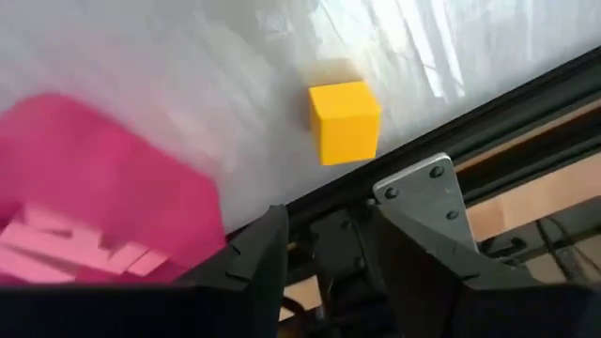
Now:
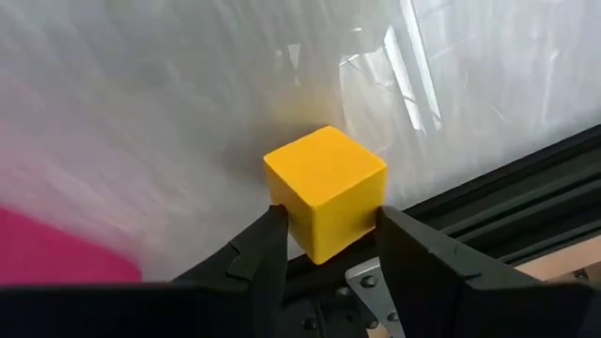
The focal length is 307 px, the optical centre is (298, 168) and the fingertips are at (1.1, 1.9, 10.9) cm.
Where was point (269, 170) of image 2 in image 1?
[309, 97]
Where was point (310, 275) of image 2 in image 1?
[347, 191]
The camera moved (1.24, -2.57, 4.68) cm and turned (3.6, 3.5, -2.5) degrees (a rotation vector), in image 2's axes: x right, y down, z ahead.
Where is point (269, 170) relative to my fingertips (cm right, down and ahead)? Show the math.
Same point in image 1: (309, 97)
Lens distortion: small
Without the rotation = (309, 97) rotated by (-3.6, -3.5, 2.5) degrees = (293, 117)
Shift in y = 117 - 170 = -53 px
Pixels from centre = 117 - 168 = -51 px
Depth = (focal length * move down - pixels from centre * move ahead) / shift = (307 * (-2.57) - (-51) * 4.68) / (-53) = (-788.99 - (-238.68)) / (-53) = -550.31 / (-53) = 10.4 cm
Right of the camera = (x - centre x) * depth / focal length = (269 - 298) * 10.4 / 307 = -1.0 cm
Down from the camera = (y - centre y) * depth / focal length = (170 - 168) * 10.4 / 307 = 0.1 cm
From the fingertips = (right, down, depth) - fingertips = (-1.0, 0.1, 10.4) - (1.1, 1.9, 10.9) = (-2.1, -1.8, -0.5) cm
Between the fingers? no
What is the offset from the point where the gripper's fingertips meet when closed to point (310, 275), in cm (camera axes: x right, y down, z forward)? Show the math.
Same point in image 1: (347, 191)
Lens distortion: small
Without the rotation = (347, 191) rotated by (-3.6, -3.5, 2.5) degrees = (327, 212)
Shift in y = 212 - 275 = -63 px
Pixels from centre = 212 - 168 = 44 px
Depth = (focal length * move down - pixels from centre * move ahead) / shift = (307 * (-2.57) - 44 * 4.68) / (-63) = (-788.99 - 205.92) / (-63) = -994.91 / (-63) = 15.8 cm
Right of the camera = (x - centre x) * depth / focal length = (310 - 298) * 15.8 / 307 = 0.6 cm
Down from the camera = (y - centre y) * depth / focal length = (275 - 168) * 15.8 / 307 = 5.5 cm
From the fingertips = (right, down, depth) - fingertips = (0.6, 5.5, 15.8) - (1.1, 1.9, 10.9) = (-0.5, 3.6, 4.9) cm
Between the fingers? no
